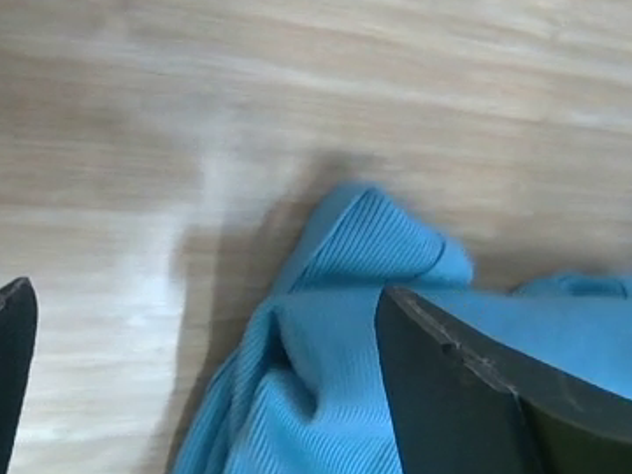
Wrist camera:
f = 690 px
distance from camera to the surface at (429, 74)? -> 8.5in
distance from camera to the surface at (44, 308)? -> 7.0in
distance from camera to the surface at (592, 179)? -> 10.6in
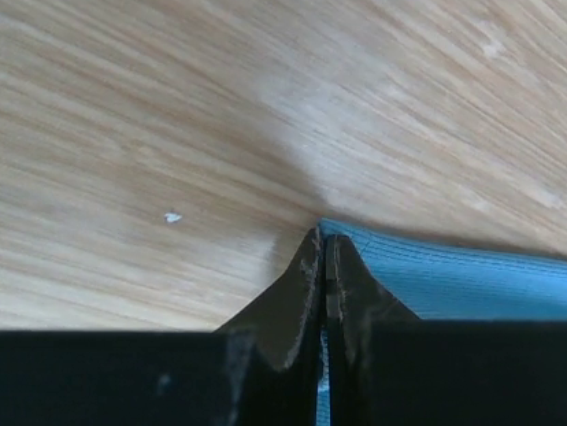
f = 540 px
distance from camera to the surface at (314, 225)? -> 6.1in
distance from camera to the surface at (490, 197)? -> 6.6in
distance from camera to the surface at (182, 367)? -> 1.3in
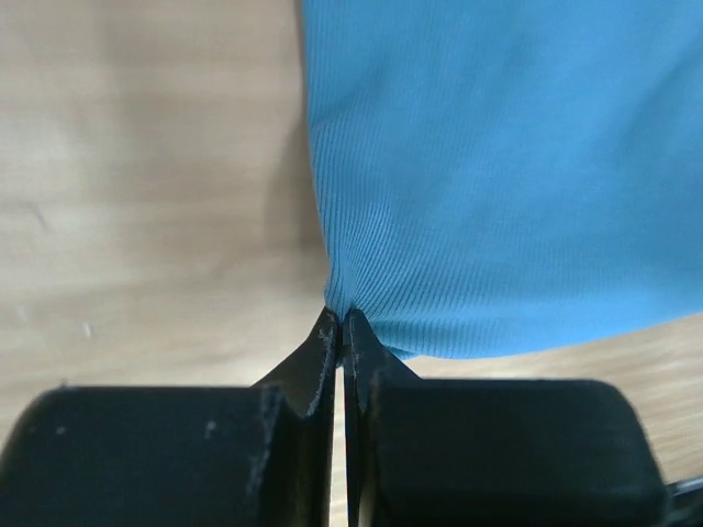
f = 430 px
distance from camera to the surface at (118, 30)? -> 4.8in
distance from camera to the surface at (478, 328)? -> 6.3in
distance from camera to the surface at (123, 255)? -> 5.9in
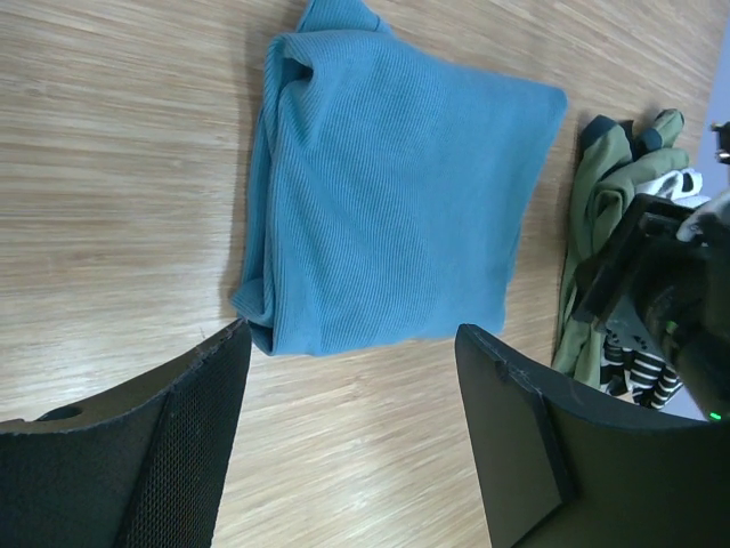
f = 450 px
distance from camera to the surface at (132, 346)? -> 7.7in
distance from camera to the surface at (431, 303)? -> 9.5in
distance from camera to the surface at (421, 134)? -> 8.6in
